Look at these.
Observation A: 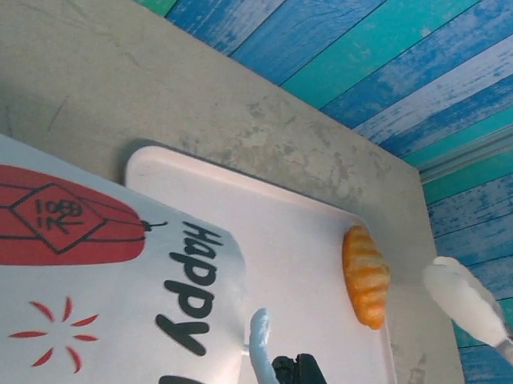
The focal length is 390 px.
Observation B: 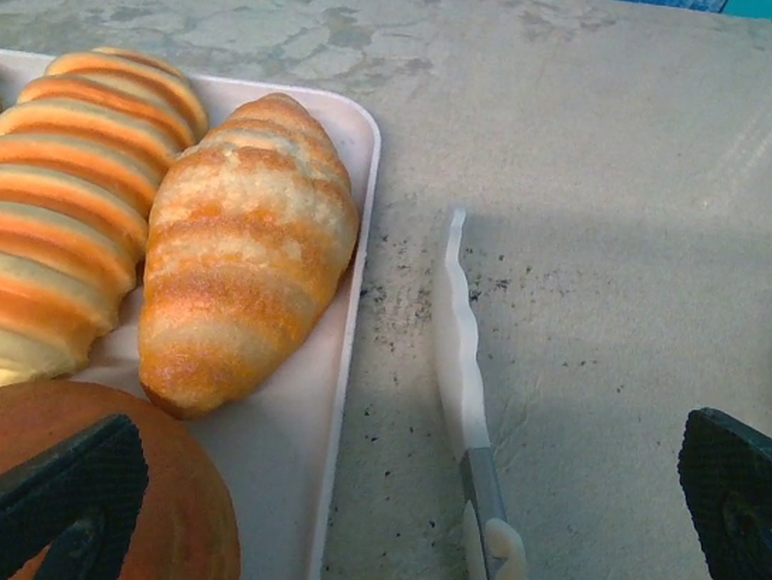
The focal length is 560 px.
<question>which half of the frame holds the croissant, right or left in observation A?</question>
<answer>right</answer>
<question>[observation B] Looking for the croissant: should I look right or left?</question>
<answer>left</answer>
